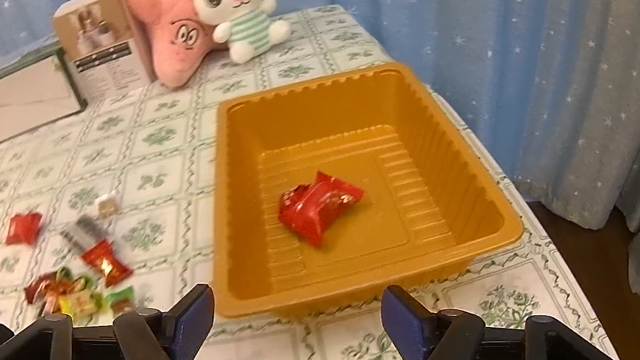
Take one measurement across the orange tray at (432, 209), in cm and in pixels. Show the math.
Real size ≈ 21.2 cm
Edge pixels: (214, 217), (477, 157)
Apparent size = √((477 − 214)² + (217 − 157)²) = 270 px
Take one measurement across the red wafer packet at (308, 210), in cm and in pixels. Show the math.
Real size ≈ 6.2 cm
Edge pixels: (292, 230), (338, 178)
Apparent size = √((338 − 292)² + (230 − 178)²) = 69 px
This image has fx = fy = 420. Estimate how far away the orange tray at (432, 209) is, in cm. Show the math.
Depth = focal length × real size ÷ apparent size = 420 × 21.2 ÷ 270 = 33.0 cm
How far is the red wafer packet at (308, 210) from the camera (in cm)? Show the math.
Depth = focal length × real size ÷ apparent size = 420 × 6.2 ÷ 69 = 37.7 cm
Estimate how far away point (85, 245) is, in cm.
38.4
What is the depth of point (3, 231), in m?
0.466
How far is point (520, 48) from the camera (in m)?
0.867
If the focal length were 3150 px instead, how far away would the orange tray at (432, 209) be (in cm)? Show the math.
Depth = focal length × real size ÷ apparent size = 3150 × 21.2 ÷ 270 = 247.3 cm
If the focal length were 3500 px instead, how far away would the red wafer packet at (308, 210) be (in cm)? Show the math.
Depth = focal length × real size ÷ apparent size = 3500 × 6.2 ÷ 69 = 314.5 cm
